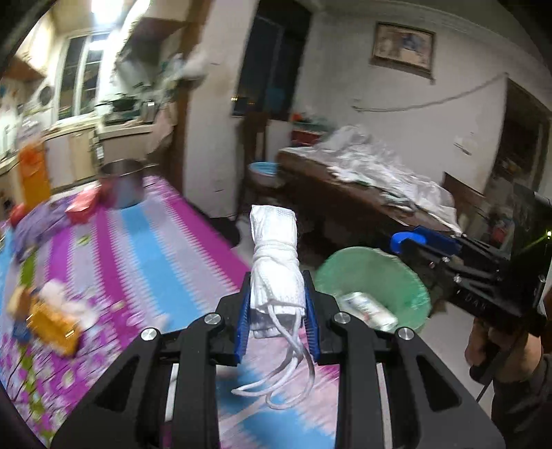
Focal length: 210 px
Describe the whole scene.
A black gripper holds a rolled white item with dangling loops above a table with a colourful striped cloth. A green container with something white inside stands to the right, and packets and other items lie on the left of the table. Behind are a kitchen area with a metal pot, a wooden table covered with clear plastic, and a framed picture on a white wall, while a hand holds another black gripper at the right.
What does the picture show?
A black gripper holding a rolled white item over a table with a colourful striped cloth, with a green container nearby and a kitchen area behind.
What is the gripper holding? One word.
Mask
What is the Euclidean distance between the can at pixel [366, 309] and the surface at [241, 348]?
I'd say 46 centimetres.
